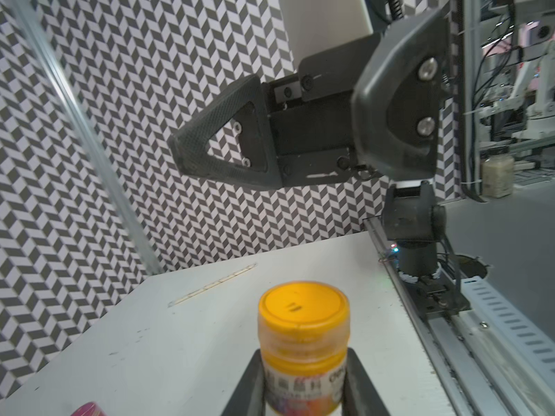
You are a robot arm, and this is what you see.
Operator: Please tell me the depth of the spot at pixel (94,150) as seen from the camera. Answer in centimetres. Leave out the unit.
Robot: 70
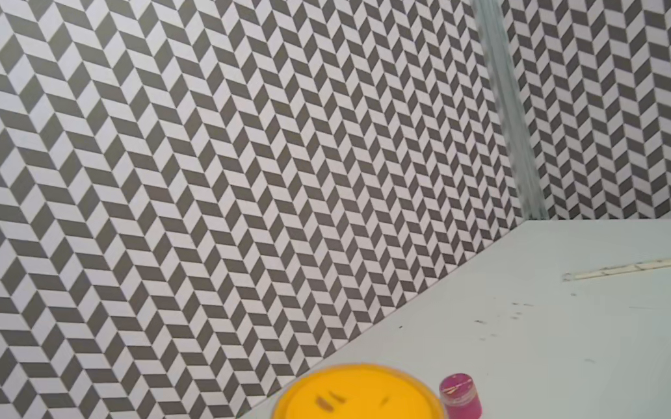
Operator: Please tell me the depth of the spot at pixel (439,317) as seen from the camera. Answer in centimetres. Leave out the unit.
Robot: 60
